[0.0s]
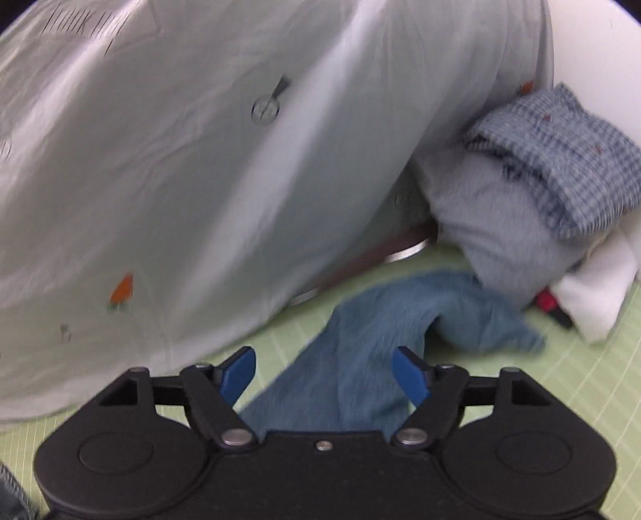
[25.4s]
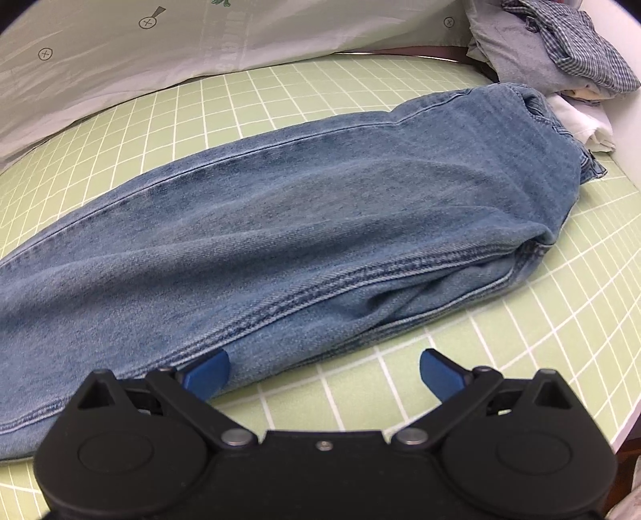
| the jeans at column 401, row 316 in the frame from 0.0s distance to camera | 312 millimetres |
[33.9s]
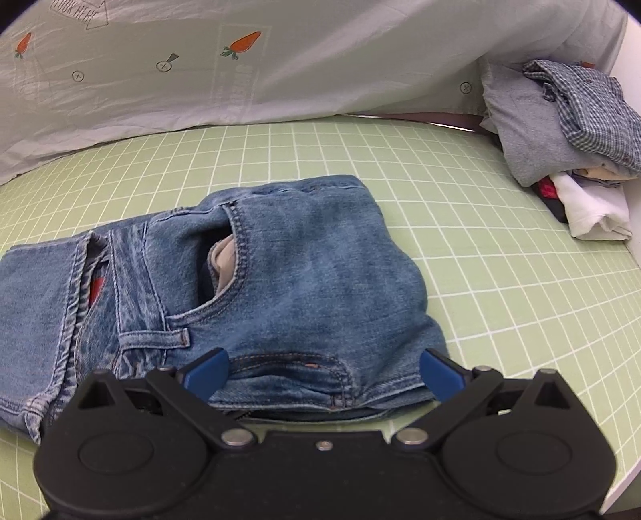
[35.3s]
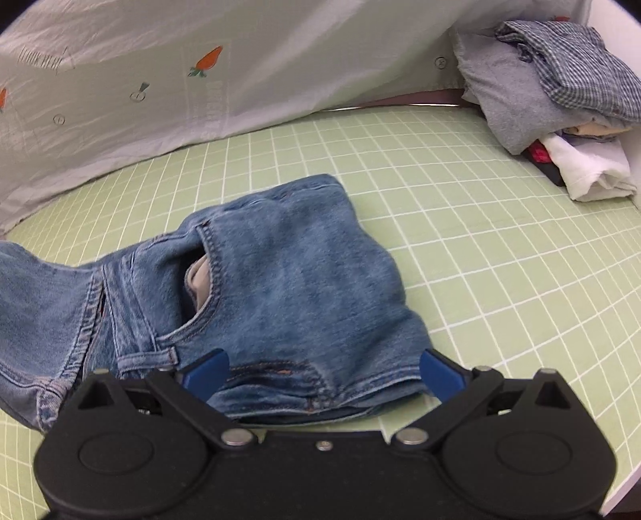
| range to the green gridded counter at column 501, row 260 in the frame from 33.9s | 307 millimetres |
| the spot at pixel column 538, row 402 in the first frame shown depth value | 65 millimetres |
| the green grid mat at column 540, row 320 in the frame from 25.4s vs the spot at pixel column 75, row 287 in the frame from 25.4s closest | the spot at pixel column 75, row 287 in the frame from 25.4s |
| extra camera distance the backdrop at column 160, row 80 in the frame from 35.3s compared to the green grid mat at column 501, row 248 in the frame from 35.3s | 70 millimetres |
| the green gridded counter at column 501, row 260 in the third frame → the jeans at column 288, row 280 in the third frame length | 253 millimetres |
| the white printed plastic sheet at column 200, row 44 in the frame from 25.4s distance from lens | 331 millimetres |
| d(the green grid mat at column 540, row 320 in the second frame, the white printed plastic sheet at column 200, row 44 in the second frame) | 571 millimetres |
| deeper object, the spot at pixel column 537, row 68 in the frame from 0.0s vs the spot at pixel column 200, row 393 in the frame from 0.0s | the spot at pixel column 537, row 68 in the frame from 0.0s |
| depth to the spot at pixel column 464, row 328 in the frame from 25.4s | 194 millimetres |
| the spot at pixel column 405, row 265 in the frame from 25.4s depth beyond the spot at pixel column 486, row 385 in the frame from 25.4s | 93 millimetres |
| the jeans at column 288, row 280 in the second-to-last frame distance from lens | 206 millimetres |
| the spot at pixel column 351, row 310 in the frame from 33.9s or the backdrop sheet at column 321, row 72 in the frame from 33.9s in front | the spot at pixel column 351, row 310 in the frame from 33.9s |
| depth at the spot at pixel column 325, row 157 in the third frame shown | 399 millimetres |
